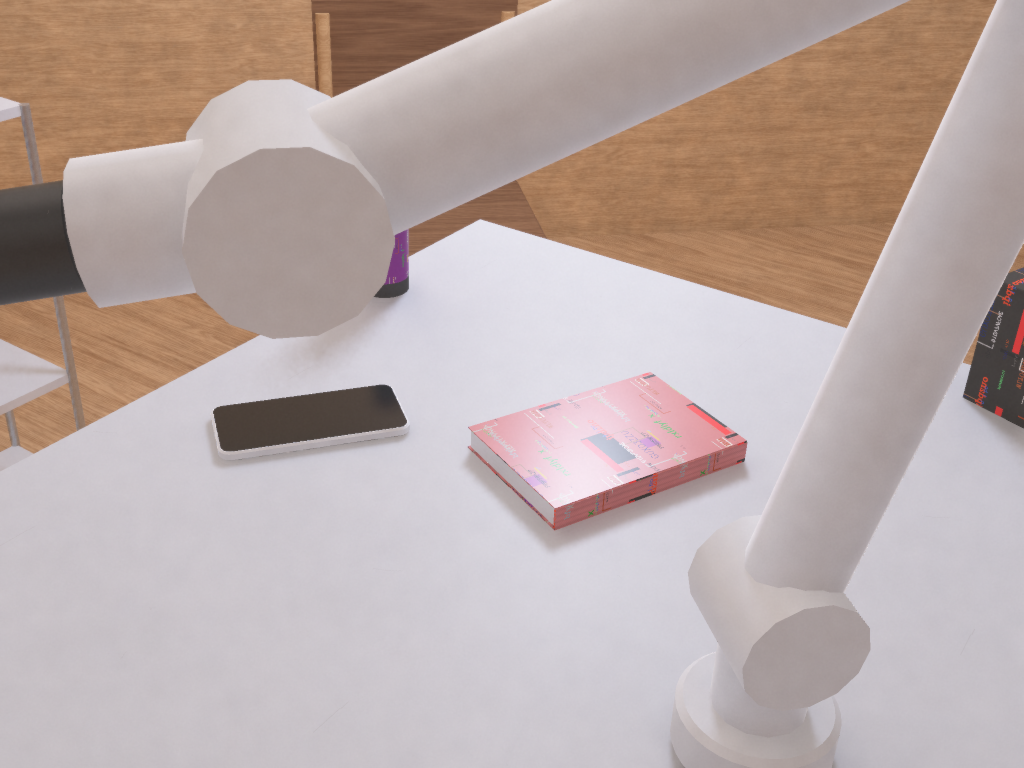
The straight-line distance between the phone at (307, 422) and the book at (604, 448) is 23.9 cm.
In this image, the depth of the phone at (307, 422) is roughly 95.8 cm.
The z-distance from the camera to the book at (604, 448) is 92.0 cm.
The z-distance from the camera to the spot at (474, 557) is 83.0 cm.
